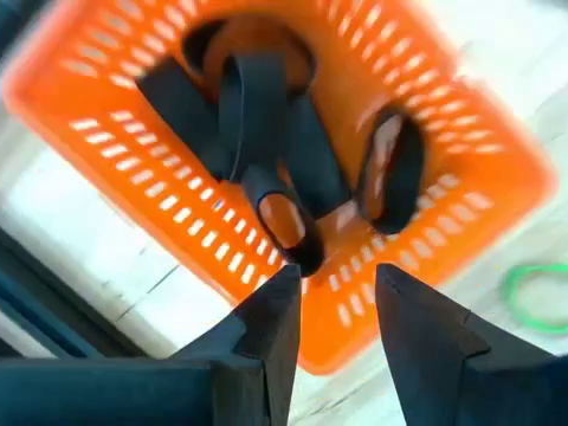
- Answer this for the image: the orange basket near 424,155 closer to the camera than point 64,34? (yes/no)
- No
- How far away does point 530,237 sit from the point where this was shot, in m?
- 0.182 m
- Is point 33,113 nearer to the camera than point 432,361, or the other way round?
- Point 432,361
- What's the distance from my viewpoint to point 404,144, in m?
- 0.162 m
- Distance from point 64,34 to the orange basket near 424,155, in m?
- 0.138 m
